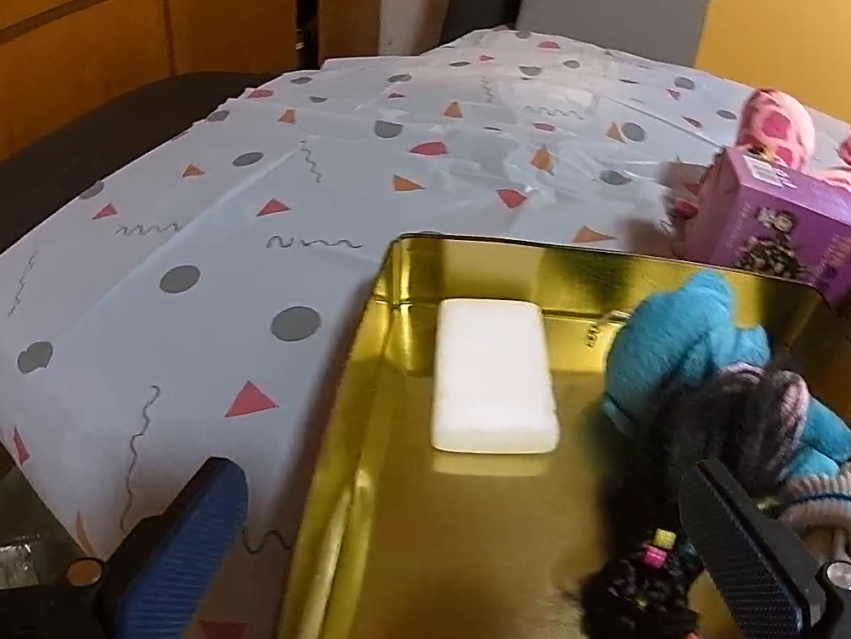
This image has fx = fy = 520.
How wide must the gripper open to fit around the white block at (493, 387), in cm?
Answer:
5.8 cm
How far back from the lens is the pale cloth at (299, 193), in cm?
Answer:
41.9 cm
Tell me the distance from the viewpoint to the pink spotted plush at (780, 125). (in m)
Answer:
0.348 m
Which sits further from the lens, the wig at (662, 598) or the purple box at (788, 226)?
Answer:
The purple box
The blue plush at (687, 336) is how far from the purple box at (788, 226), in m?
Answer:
0.127 m
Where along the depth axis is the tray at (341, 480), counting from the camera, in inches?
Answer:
8.3 in
